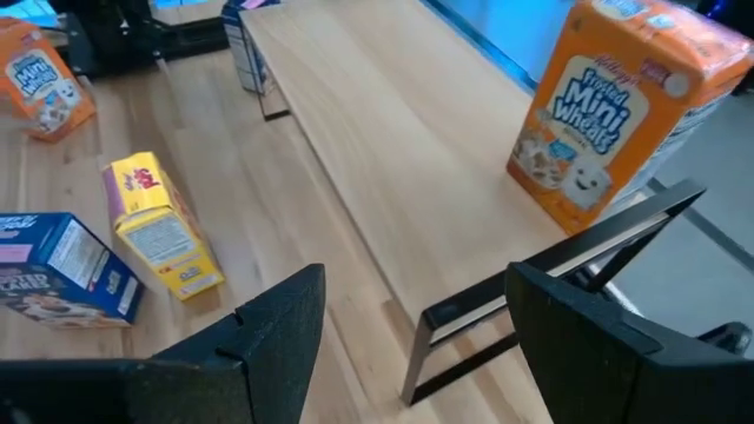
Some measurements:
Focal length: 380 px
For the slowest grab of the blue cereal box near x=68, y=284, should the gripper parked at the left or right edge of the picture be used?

right

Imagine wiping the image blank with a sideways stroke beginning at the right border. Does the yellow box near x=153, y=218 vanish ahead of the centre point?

no

